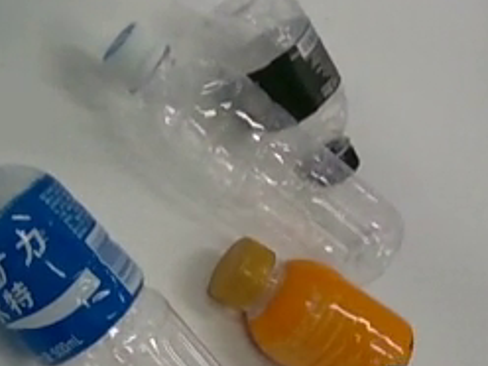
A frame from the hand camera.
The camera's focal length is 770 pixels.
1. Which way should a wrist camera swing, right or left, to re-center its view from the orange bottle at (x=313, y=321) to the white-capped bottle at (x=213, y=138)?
Left
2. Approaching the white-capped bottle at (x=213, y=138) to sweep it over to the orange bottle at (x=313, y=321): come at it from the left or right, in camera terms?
Left
